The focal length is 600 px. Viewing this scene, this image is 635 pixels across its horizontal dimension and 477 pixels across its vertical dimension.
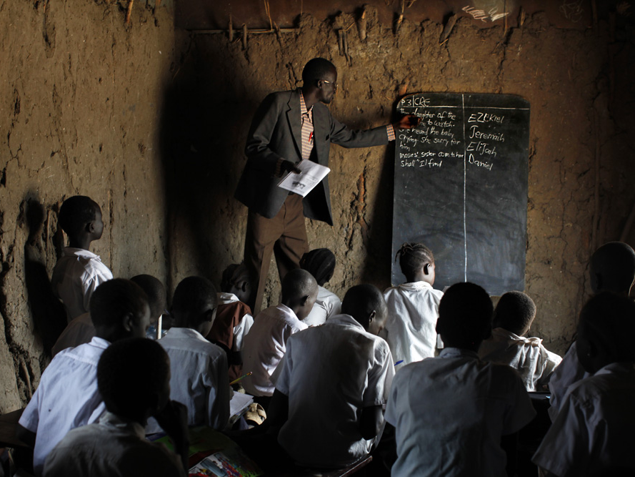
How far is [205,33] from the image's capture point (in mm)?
4670

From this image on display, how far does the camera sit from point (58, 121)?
3300mm

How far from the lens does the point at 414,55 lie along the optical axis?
4.55m

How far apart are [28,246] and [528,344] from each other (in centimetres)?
242

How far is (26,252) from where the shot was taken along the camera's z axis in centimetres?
300

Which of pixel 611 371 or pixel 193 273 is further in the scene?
pixel 193 273

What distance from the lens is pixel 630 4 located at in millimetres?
4337

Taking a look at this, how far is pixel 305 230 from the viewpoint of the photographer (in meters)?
4.44

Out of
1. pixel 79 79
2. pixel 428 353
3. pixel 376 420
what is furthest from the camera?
pixel 79 79

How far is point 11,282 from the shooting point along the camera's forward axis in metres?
2.89

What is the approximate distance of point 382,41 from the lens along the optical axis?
4.57m

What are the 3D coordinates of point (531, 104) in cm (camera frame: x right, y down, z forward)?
(161, -101, 447)

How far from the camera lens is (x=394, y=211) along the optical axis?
4595 millimetres

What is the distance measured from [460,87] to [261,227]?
1.86 metres

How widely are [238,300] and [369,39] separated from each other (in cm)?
245

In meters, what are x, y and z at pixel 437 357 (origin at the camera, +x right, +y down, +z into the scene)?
(0.35, 0.34, 1.73)

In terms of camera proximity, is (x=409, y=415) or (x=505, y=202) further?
(x=505, y=202)

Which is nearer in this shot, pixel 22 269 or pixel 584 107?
pixel 22 269

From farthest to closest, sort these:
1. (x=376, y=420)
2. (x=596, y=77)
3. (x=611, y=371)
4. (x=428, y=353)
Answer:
(x=596, y=77) → (x=428, y=353) → (x=376, y=420) → (x=611, y=371)

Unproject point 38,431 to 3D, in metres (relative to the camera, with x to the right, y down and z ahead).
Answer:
(-0.82, 0.57, 1.76)

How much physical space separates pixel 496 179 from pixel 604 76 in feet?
3.56

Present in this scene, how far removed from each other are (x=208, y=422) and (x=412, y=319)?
3.92ft

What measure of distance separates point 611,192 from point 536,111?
32.3 inches
